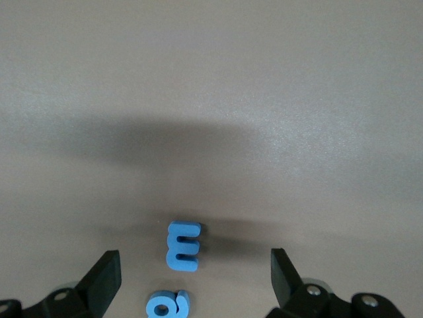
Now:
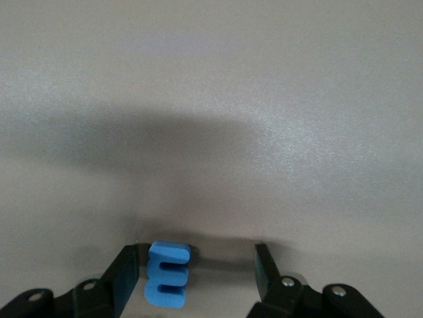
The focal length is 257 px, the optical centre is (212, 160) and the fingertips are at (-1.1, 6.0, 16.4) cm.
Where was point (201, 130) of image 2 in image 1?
[204, 132]
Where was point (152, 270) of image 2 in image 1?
[171, 242]
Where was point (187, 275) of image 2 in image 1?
[198, 246]
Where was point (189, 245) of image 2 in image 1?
[200, 223]
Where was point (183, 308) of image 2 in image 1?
[197, 272]
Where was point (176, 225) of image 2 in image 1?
[189, 208]
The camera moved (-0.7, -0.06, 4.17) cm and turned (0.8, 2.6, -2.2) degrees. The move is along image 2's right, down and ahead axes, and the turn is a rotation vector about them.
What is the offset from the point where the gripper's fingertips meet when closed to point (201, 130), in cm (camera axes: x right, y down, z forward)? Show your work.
Same point in image 1: (204, 132)
Lens distortion: small
Without the rotation = (204, 132) rotated by (-0.8, -2.6, 2.2) degrees = (193, 135)
Parallax in x = 193 - 201 = -8 px, too small to triangulate
Depth by eye ≈ 14.8 cm
Right of the camera = (x - centre x) * depth / focal length = (201 - 212) * 14.8 / 257 = -0.6 cm
Down from the camera = (y - centre y) * depth / focal length = (130 - 160) * 14.8 / 257 = -1.7 cm
From the fingertips = (right, down, depth) - fingertips = (-0.6, -1.7, 14.8) - (-1.1, 6.0, 16.4) = (0.5, -7.7, -1.6) cm
Is that point where the fingertips would close? no
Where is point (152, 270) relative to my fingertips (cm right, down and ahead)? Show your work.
Same point in image 1: (171, 242)
Lens distortion: small
Without the rotation = (171, 242) rotated by (-0.8, -2.6, 2.2) degrees = (155, 245)
Parallax in y = 245 - 270 = -25 px
Pixels from centre = 245 - 160 = 85 px
Depth = (focal length * move down - pixels from centre * move ahead) / parallax = (257 * (-0.06) - 85 * 4.17) / (-25) = (-15.42 - 354.45) / (-25) = -369.87 / (-25) = 14.8 cm
Right of the camera = (x - centre x) * depth / focal length = (152 - 212) * 14.8 / 257 = -3.5 cm
Down from the camera = (y - centre y) * depth / focal length = (270 - 160) * 14.8 / 257 = 6.3 cm
From the fingertips = (right, down, depth) - fingertips = (-3.5, 6.3, 14.8) - (-1.1, 6.0, 16.4) = (-2.4, 0.3, -1.6) cm
Is that point where the fingertips would close? maybe
